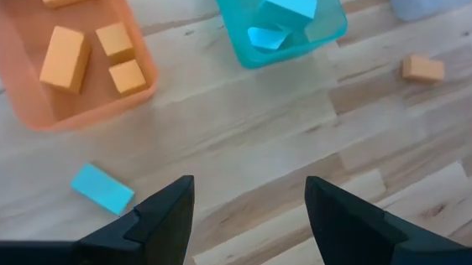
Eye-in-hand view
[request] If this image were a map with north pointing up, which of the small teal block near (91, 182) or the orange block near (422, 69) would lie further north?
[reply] the orange block
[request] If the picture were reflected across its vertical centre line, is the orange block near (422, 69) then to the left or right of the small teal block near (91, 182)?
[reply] left
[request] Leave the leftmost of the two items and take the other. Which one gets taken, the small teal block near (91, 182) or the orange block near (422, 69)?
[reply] the orange block
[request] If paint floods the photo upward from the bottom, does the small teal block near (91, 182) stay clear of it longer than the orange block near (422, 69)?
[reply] no
